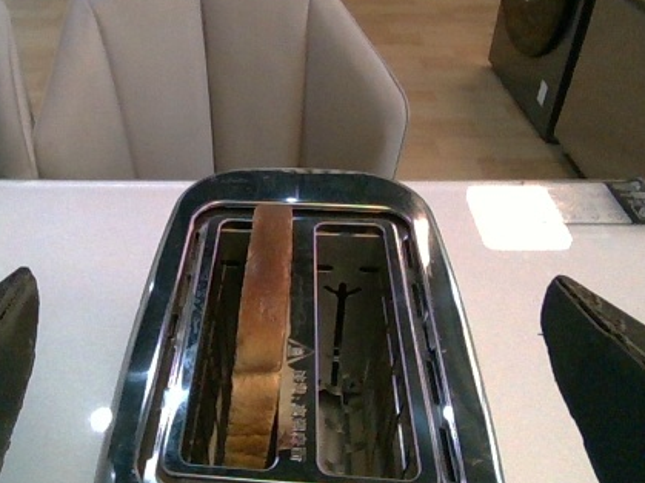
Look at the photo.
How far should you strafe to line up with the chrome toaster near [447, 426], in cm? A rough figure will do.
Right: 7 cm.

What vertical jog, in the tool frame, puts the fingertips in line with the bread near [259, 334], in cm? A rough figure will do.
Down: 11 cm.

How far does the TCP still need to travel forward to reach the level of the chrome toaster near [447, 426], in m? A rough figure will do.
0.08 m.

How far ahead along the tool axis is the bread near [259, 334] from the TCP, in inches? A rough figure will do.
4 in.

